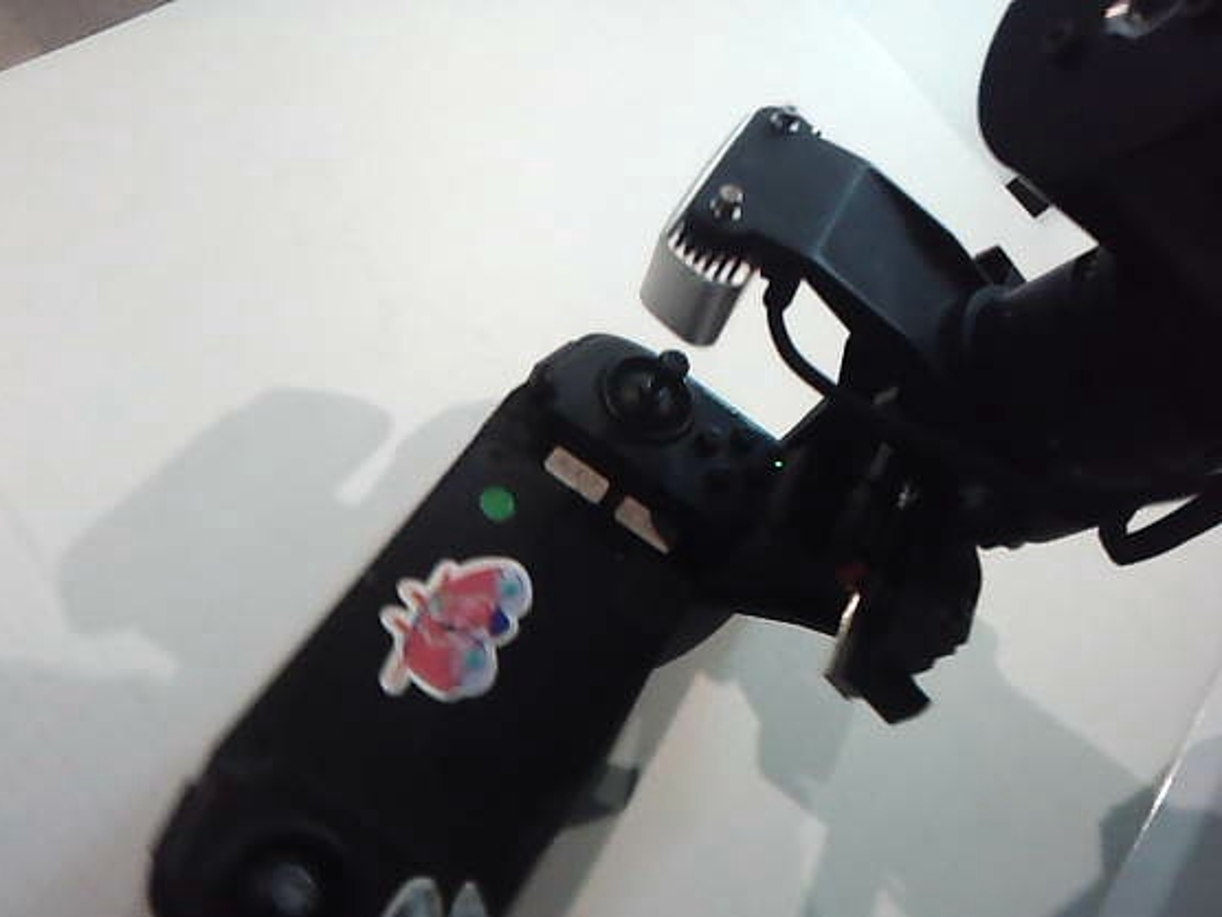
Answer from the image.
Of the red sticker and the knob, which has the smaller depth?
the knob
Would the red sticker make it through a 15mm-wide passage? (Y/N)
N
